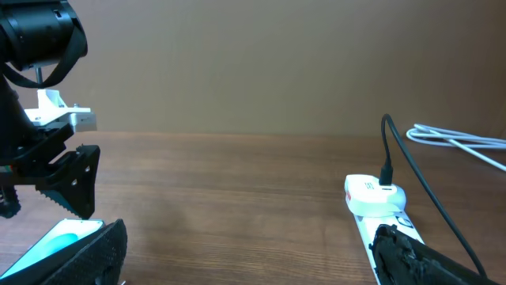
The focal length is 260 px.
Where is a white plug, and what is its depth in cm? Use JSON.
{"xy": [375, 200], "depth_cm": 32.7}
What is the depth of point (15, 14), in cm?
20.8
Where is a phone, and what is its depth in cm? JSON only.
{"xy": [71, 229], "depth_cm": 34.5}
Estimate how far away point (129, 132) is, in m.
0.672
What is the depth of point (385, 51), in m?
0.546
